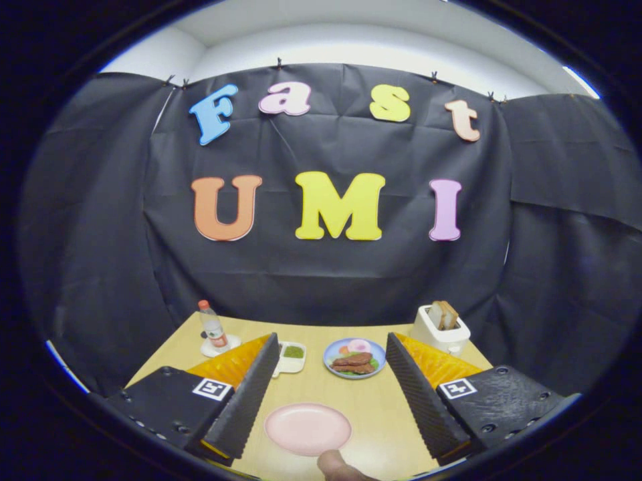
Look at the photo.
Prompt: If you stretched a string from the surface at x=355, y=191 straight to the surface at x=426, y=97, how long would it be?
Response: It comes to 0.737m.

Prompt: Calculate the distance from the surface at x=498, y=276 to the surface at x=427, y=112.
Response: Around 1.053m.

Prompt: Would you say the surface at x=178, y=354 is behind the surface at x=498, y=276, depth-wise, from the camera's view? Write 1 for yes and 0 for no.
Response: 0

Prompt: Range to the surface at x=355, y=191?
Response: Around 0.834m.

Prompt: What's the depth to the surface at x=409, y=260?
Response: Estimated at 0.879m.

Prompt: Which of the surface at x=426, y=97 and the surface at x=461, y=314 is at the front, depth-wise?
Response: The nearer one is the surface at x=426, y=97.

